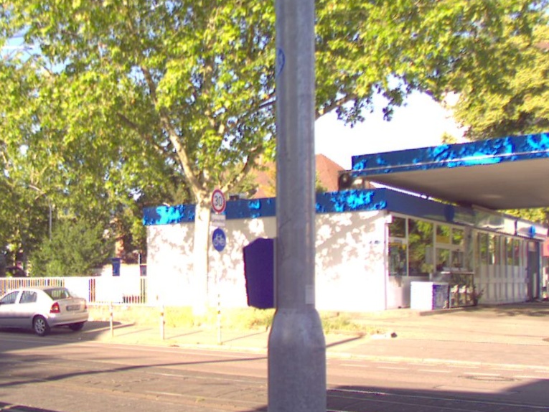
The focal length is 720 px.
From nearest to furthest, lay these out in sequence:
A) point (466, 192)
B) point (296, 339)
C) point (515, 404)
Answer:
point (515, 404)
point (296, 339)
point (466, 192)

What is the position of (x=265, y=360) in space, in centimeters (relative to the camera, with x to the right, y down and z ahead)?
(-20, 291, 1407)

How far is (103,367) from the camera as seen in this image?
36.6 ft

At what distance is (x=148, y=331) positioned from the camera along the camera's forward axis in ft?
67.3

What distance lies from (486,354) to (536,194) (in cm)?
1783

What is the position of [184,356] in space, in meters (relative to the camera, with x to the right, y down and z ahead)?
(-1.78, 2.94, 14.30)

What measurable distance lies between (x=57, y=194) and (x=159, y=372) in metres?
48.5

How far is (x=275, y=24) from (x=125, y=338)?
59.9 feet

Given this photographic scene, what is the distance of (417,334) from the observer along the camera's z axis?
1907 centimetres

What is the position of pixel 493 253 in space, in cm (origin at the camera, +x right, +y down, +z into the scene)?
(989, 228, 3679)

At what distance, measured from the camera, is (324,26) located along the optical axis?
2.08 m

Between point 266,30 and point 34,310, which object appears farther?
point 34,310

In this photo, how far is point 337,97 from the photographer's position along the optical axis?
6.79 feet

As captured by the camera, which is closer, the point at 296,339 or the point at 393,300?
the point at 296,339

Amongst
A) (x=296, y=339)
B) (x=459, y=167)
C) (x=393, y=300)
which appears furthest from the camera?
(x=393, y=300)

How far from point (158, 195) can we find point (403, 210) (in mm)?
37588

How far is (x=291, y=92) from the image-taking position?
194 centimetres

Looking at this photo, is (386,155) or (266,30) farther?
(386,155)

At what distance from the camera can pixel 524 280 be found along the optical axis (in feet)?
136

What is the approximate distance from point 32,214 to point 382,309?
4877 cm

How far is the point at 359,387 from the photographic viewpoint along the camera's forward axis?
9.40 m

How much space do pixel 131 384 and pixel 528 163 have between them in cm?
1736

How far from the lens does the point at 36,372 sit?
1021 cm
